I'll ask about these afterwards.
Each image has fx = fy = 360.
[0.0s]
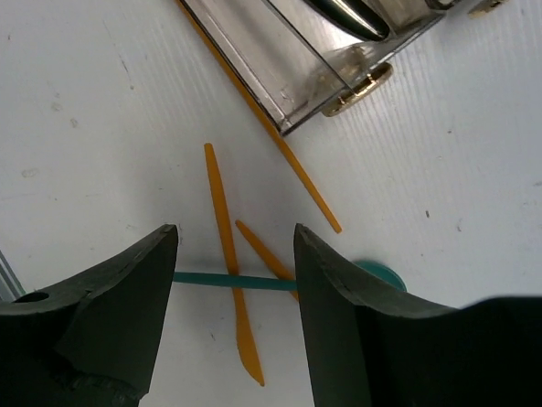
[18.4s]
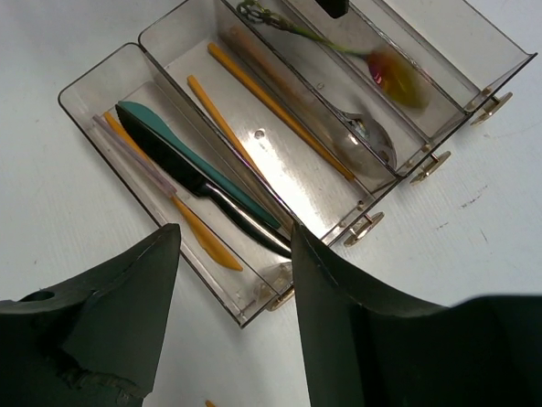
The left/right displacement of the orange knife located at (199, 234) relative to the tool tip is 4 centimetres to the left.
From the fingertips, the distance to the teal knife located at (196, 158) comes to 19 centimetres.
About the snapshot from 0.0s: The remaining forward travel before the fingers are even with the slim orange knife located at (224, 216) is 6 centimetres.
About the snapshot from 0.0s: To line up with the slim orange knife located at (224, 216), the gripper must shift left.
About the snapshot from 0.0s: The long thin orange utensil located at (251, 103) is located 10 centimetres from the end effector's fingertips.
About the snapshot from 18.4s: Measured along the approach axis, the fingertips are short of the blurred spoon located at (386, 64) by 20 centimetres.
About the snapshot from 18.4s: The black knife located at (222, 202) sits 17 centimetres from the gripper's fingertips.
